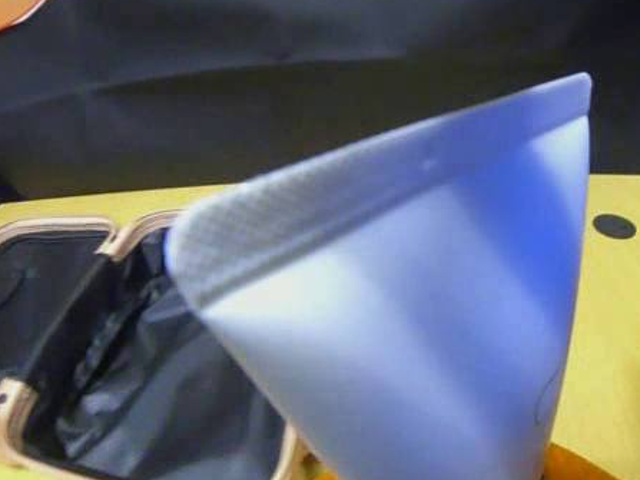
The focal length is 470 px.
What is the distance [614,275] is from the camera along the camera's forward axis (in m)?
0.375

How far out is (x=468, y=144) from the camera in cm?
5.6

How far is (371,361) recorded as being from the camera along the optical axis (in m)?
0.052

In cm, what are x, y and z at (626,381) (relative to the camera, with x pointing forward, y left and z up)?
(28.1, -23.3, -13.1)

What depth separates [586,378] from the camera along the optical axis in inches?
11.54

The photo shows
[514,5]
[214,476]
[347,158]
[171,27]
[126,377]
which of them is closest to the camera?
[347,158]

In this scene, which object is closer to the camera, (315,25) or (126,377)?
(126,377)

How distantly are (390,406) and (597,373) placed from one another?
1.084ft

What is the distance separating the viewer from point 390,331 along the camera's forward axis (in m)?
0.052

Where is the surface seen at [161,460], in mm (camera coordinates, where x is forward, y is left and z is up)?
(285, 131, -174)

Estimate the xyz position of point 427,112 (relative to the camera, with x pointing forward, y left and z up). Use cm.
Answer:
(50.8, -12.0, 17.2)

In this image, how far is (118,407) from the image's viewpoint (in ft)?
1.062

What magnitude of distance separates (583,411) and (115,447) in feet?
1.186

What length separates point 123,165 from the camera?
61.6 cm

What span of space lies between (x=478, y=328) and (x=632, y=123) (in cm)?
56.7

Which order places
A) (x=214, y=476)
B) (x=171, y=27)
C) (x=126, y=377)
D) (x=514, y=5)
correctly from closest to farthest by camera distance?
(x=214, y=476)
(x=126, y=377)
(x=514, y=5)
(x=171, y=27)

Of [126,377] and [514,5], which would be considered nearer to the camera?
[126,377]

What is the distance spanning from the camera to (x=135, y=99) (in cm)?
54.9

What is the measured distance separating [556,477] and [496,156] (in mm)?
100

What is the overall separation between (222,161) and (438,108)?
11.33 inches

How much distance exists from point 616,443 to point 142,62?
67.1cm

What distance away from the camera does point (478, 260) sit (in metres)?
0.058

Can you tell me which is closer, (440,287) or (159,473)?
(440,287)
